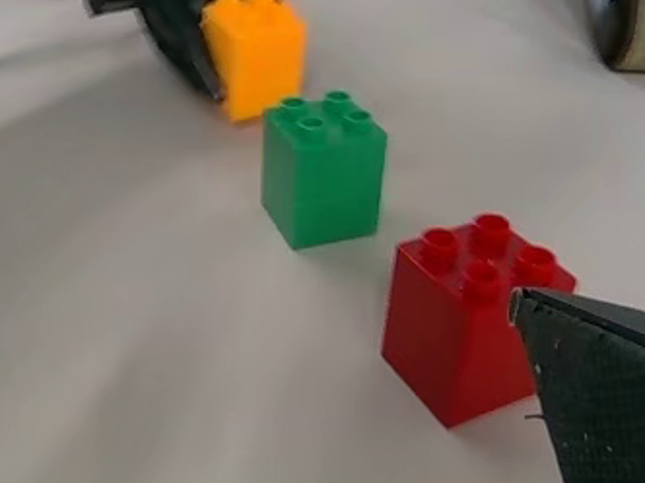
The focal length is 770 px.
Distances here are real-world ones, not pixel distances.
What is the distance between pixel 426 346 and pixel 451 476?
0.03 m

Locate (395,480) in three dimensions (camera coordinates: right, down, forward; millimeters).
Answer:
(16, 55, 179)

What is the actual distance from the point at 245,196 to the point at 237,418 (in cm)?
10.7

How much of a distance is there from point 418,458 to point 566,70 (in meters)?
0.26

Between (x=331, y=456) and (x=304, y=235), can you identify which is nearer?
(x=331, y=456)

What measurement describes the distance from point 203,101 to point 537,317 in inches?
10.49

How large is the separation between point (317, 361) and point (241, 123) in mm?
147

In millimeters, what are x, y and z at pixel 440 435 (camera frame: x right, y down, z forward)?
(28, 47, 191)

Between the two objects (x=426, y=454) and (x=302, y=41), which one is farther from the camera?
(x=302, y=41)

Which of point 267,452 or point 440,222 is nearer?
point 267,452

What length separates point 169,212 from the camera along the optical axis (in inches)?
10.54

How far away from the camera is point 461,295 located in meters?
0.18

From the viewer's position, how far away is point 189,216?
10.52 inches

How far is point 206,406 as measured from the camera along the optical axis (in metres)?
0.19

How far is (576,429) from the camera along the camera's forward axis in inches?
3.63

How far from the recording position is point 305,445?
18.6cm

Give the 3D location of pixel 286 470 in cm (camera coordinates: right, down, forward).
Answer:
(-0.9, 5.4, 17.9)

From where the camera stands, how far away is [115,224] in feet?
0.85

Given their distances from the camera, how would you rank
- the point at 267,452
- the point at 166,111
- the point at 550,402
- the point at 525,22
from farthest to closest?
the point at 525,22 → the point at 166,111 → the point at 267,452 → the point at 550,402

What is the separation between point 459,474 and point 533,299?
0.09 m

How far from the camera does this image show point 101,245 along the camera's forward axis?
250 mm

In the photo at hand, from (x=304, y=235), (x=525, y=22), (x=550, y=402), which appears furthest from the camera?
(x=525, y=22)

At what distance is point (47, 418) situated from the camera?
0.19 meters
